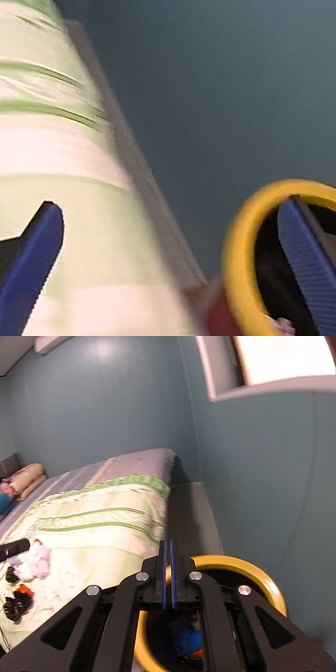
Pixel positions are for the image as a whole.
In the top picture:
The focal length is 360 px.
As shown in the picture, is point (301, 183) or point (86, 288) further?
point (301, 183)

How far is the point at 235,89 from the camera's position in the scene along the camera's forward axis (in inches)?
28.97

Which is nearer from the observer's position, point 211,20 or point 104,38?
point 211,20

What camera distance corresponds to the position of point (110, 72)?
132.0cm

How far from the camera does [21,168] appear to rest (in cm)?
33.4

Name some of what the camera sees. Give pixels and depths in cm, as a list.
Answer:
- blue wall (287, 38): 59.2 cm
- yellow-rimmed bin (243, 241): 34.1 cm

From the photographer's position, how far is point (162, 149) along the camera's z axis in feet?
3.40

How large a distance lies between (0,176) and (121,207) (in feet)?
0.42

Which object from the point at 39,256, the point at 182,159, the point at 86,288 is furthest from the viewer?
the point at 182,159

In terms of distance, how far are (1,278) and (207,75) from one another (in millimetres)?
789

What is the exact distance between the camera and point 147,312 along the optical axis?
28.8 centimetres

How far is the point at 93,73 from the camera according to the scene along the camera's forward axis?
138.7cm

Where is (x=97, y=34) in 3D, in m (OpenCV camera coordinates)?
(-0.305, -0.566, 1.430)

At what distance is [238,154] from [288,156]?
5.58 inches

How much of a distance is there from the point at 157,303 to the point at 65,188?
0.456ft

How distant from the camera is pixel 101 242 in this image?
1.041 feet

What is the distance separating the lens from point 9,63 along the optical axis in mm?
426

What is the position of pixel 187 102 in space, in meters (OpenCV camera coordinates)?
(0.051, -0.166, 0.898)
